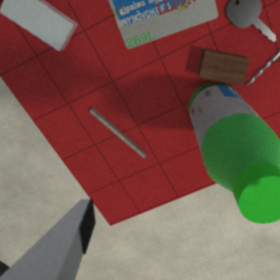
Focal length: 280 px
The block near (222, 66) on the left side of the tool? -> no
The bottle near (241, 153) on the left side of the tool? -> no
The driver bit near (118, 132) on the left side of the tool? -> yes
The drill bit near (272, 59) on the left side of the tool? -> no
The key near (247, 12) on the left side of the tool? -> no
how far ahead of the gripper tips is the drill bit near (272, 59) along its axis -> approximately 172 mm
